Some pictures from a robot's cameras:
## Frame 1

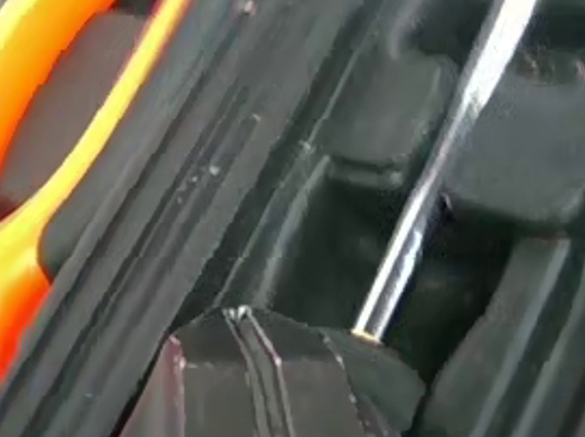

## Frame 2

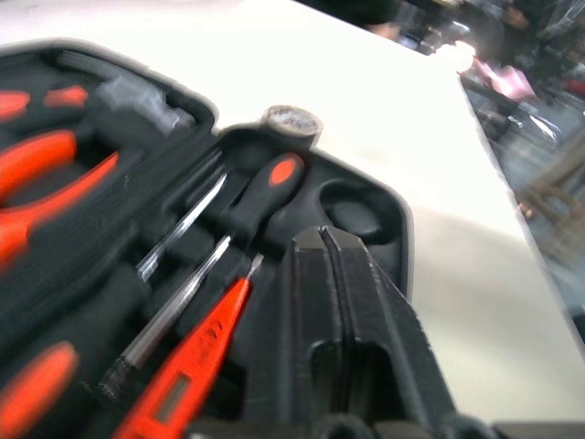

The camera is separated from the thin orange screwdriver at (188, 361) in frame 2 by 131 mm.
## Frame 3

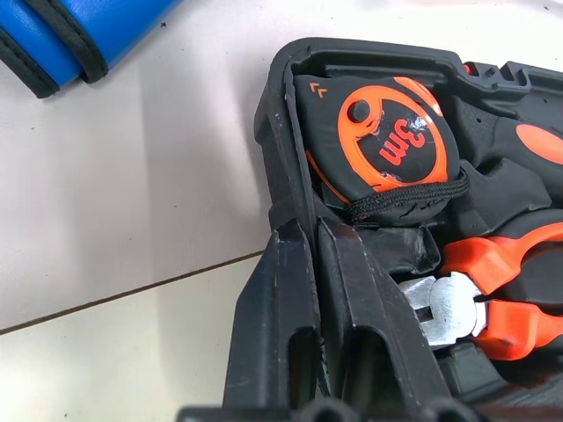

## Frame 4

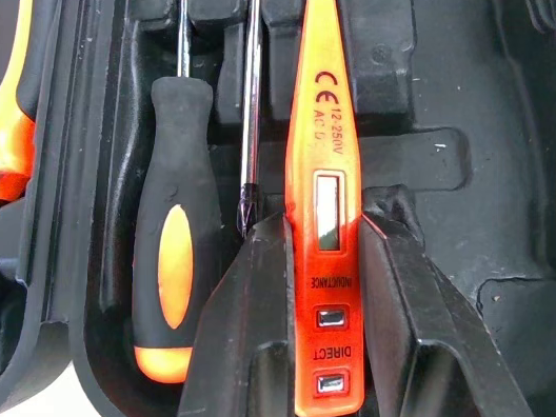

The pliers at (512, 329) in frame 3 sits 105 mm from the camera.
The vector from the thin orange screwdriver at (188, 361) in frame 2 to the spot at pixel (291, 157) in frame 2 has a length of 154 mm.
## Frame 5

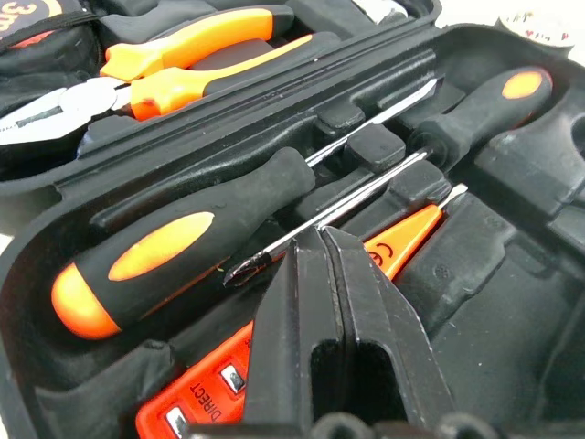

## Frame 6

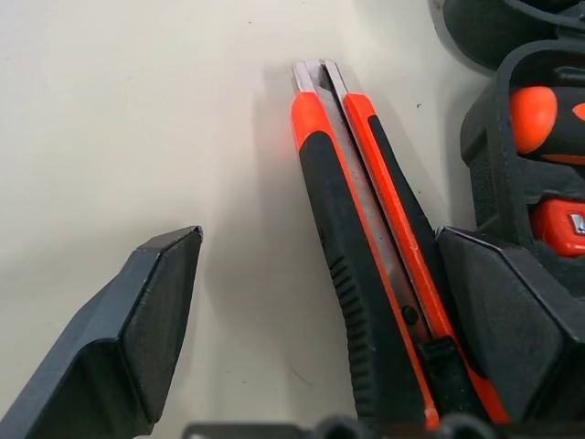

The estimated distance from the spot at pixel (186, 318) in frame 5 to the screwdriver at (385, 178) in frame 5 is 80 mm.
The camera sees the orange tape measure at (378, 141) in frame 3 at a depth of 114 mm.
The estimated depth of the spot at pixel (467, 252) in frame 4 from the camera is 114 mm.
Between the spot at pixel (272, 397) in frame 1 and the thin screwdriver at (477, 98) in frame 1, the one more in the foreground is the spot at pixel (272, 397) in frame 1.
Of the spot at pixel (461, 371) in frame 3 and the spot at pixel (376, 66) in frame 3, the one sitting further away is the spot at pixel (376, 66) in frame 3.
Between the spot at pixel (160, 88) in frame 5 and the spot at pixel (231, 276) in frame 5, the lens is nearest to the spot at pixel (231, 276) in frame 5.
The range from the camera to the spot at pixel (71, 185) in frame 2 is 177 mm.
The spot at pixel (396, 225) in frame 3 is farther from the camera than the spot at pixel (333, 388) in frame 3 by 45 mm.
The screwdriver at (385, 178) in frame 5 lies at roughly 128 mm from the camera.
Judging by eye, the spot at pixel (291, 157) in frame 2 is 247 mm from the camera.
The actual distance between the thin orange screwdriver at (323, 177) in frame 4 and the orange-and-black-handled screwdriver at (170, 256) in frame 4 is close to 45 mm.
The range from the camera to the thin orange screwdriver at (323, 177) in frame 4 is 95 mm.
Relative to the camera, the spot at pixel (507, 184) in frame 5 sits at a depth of 138 mm.
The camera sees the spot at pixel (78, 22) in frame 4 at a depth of 125 mm.
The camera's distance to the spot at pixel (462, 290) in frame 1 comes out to 109 mm.
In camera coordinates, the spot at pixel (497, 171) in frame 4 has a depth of 118 mm.
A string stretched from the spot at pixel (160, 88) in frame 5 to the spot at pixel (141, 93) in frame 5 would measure 7 mm.
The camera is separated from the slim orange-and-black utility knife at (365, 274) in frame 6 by 88 mm.
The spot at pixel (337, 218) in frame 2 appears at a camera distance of 231 mm.
